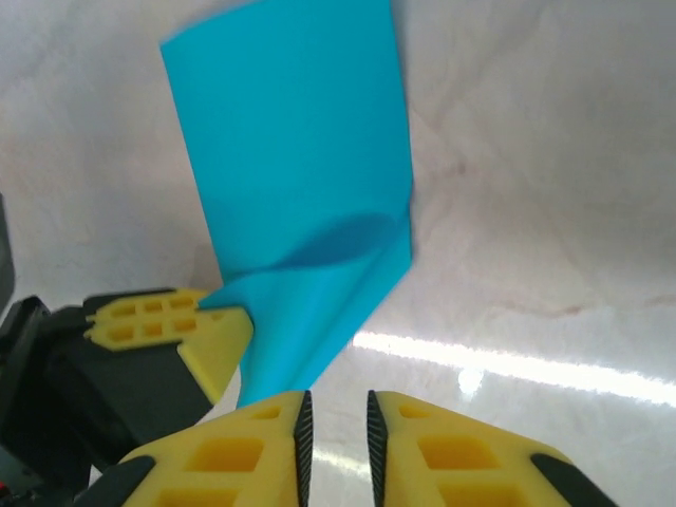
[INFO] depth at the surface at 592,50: 10.7 centimeters
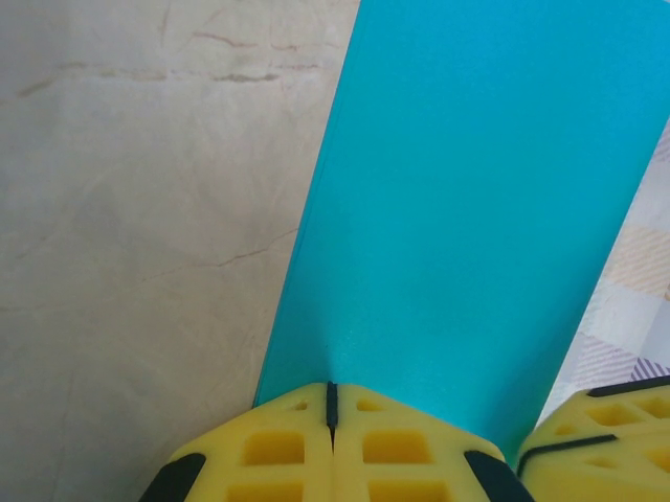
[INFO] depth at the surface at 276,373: 8.1 centimeters
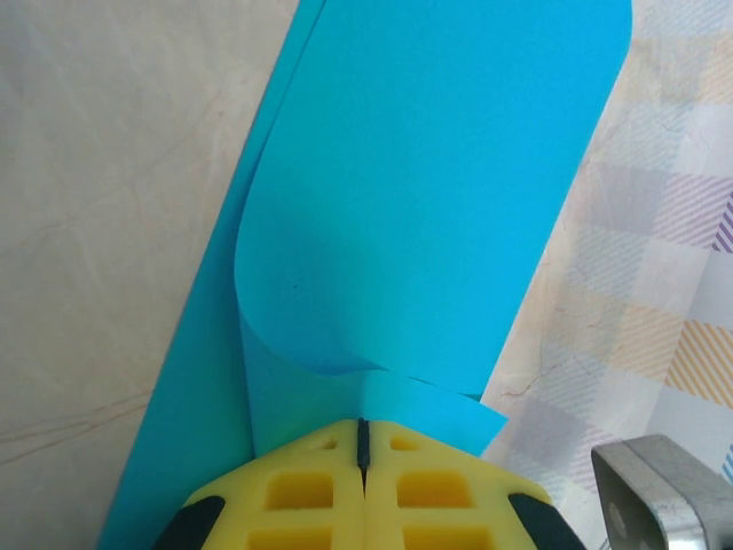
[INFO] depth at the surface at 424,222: 8.9 centimeters
